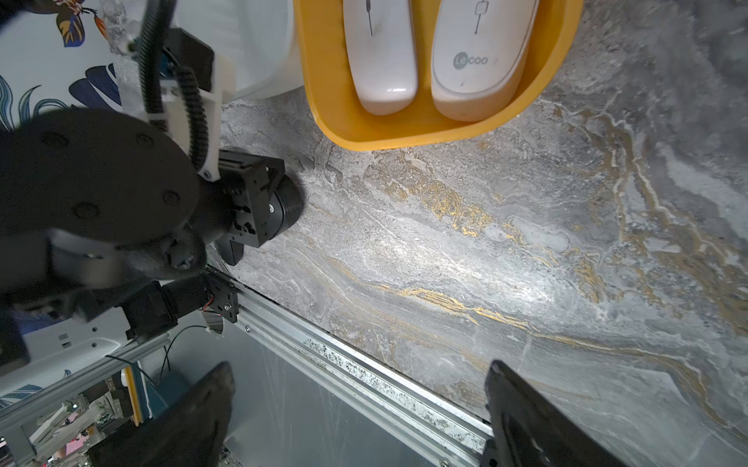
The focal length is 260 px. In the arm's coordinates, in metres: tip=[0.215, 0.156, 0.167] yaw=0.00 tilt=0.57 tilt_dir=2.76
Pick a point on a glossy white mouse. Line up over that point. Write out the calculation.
Glossy white mouse: at (378, 23)
Where the gripper would land: (460, 247)
Offset right in the picture ~ -0.064 m
Offset up in the picture ~ 0.159 m
Picture right, in the arm's axes = (cos(yaw), sin(yaw)) = (cos(0.00), sin(0.00)) = (1.000, 0.000)
Picture up, in the arm's axes = (-sin(yaw), cos(yaw)) = (0.000, 1.000)
Move = offset right * picture right + offset up * picture up = -0.064 * (1.000, 0.000) + 0.159 * (0.000, 1.000) = (-0.064, 0.159) m
New position = tip + move = (0.215, 0.156) + (-0.064, 0.159) = (0.151, 0.315) m
Distance to move = sqrt((-0.064)**2 + 0.159**2) = 0.171 m
Lined up before moving (within 0.02 m)? 0.171 >= 0.02, so no
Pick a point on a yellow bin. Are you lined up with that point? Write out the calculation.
Yellow bin: at (359, 130)
Where the gripper would land: (460, 247)
Offset right in the picture ~ -0.077 m
Offset up in the picture ~ 0.091 m
Picture right, in the arm's axes = (cos(yaw), sin(yaw)) = (cos(0.00), sin(0.00)) = (1.000, 0.000)
Picture up, in the arm's axes = (-sin(yaw), cos(yaw)) = (0.000, 1.000)
Move = offset right * picture right + offset up * picture up = -0.077 * (1.000, 0.000) + 0.091 * (0.000, 1.000) = (-0.077, 0.091) m
New position = tip + move = (0.215, 0.156) + (-0.077, 0.091) = (0.138, 0.247) m
Distance to move = sqrt((-0.077)**2 + 0.091**2) = 0.119 m
Lined up (within 0.02 m)? 0.119 >= 0.02, so no
